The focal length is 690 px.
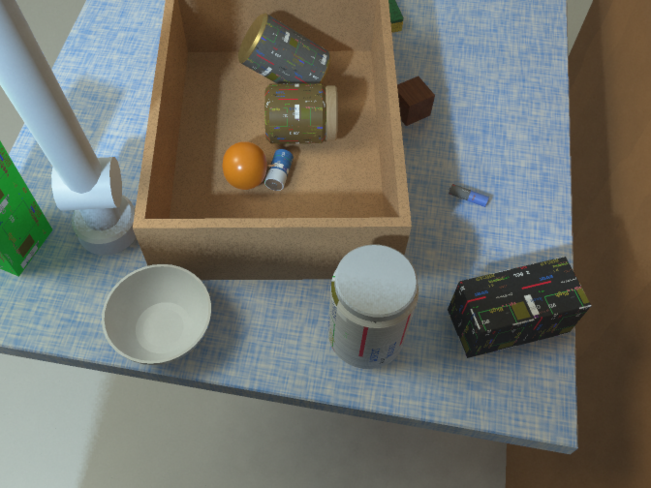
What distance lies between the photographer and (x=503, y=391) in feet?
2.545

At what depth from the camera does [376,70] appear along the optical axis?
3.187 ft

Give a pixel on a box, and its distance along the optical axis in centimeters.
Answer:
(517, 306), 74.8 centimeters

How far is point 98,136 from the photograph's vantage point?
94.9 cm

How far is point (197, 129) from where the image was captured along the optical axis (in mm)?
955

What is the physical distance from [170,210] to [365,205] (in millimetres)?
254

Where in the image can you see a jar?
(300, 113)

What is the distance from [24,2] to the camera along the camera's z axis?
2.238m

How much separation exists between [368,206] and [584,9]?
173.8cm

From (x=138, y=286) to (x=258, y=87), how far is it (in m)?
0.363

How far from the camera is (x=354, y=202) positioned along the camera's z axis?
89.8 cm

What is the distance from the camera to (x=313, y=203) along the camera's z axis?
0.896 m

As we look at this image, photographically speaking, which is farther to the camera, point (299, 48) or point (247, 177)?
point (299, 48)

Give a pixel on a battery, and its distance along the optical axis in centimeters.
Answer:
(279, 169), 89.1 centimeters

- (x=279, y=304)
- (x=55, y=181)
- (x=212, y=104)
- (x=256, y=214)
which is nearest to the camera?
(x=55, y=181)

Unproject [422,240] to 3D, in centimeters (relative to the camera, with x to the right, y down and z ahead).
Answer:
(12.3, -0.4, 87.5)

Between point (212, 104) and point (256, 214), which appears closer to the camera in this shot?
point (256, 214)

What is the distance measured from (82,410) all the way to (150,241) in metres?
0.946

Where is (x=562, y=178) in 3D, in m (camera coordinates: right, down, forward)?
(0.315, -0.087, 0.930)

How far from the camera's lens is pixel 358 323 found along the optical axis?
26.88 inches
